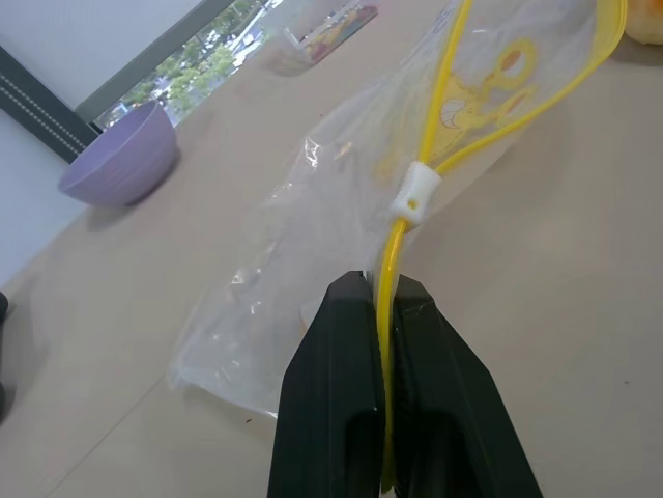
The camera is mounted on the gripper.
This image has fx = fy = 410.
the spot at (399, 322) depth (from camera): 3 in
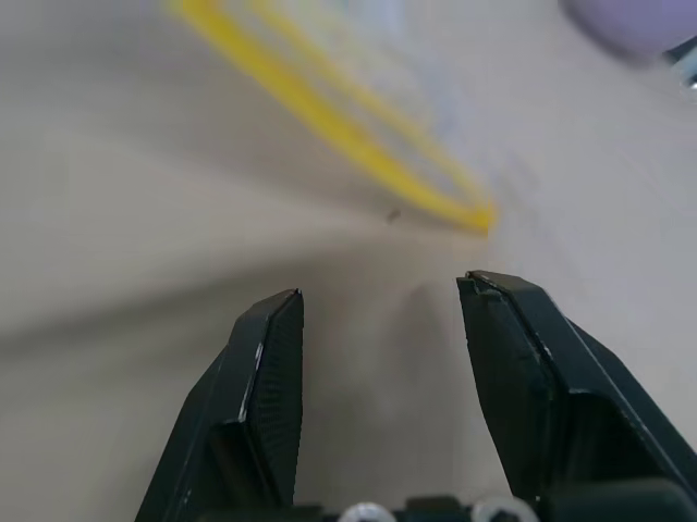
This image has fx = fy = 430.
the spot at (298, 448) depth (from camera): 3 in
